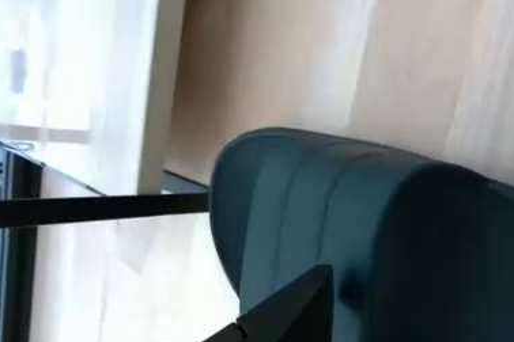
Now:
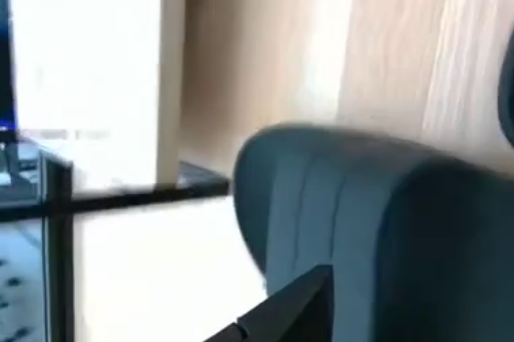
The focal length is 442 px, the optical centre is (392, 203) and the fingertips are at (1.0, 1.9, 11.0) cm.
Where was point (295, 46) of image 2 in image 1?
[305, 47]
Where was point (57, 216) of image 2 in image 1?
[21, 226]
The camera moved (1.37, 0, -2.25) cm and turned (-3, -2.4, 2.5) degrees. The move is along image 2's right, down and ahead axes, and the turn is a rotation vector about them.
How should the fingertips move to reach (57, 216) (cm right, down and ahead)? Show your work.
Same point in image 1: (21, 226)
Lens distortion: small
With the camera's turn undone = (21, 226) rotated by (3, 2.4, -2.5) degrees = (53, 218)
Parallax in x = 53 - 57 = -4 px, too small to triangulate
Depth ≈ 19.6 cm
Right of the camera ≈ -15.1 cm
Down from the camera ≈ 0.6 cm
Offset = (right, down, depth) - fingertips = (-15.1, 0.6, 19.6) - (1.0, 1.9, 11.0) = (-16.1, -1.3, 8.6) cm
Is that point where the fingertips would close? no
